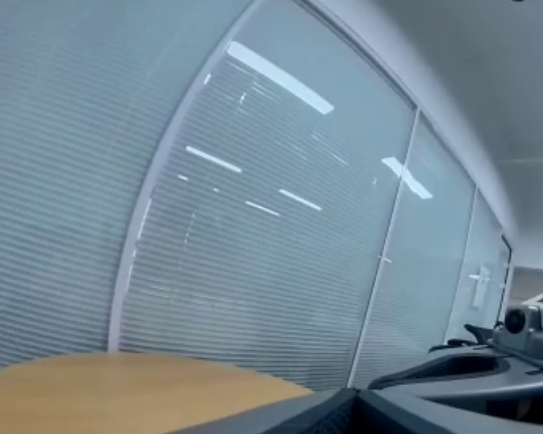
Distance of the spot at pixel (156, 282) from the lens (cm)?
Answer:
81.2
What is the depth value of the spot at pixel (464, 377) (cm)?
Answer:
7.7
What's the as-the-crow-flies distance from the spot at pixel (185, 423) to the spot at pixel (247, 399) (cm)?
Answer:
20.1
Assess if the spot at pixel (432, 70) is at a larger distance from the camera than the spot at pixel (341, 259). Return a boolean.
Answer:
True
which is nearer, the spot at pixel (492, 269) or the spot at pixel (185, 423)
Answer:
spot at pixel (185, 423)
